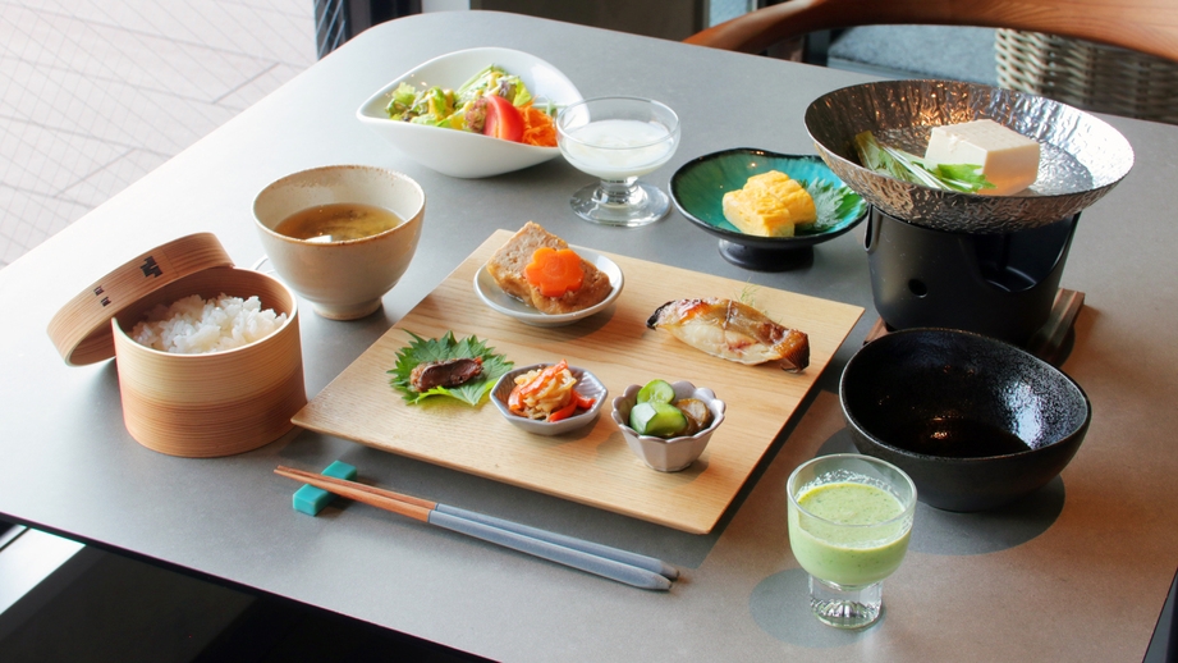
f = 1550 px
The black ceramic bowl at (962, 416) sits 882 mm from the camera.
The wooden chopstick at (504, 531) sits 816 mm from the camera.
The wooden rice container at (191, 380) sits 851 mm from the camera.
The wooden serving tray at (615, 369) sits 930 mm from the camera.
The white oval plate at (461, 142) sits 1132 mm from the camera.
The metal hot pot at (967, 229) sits 883 mm from the camera.
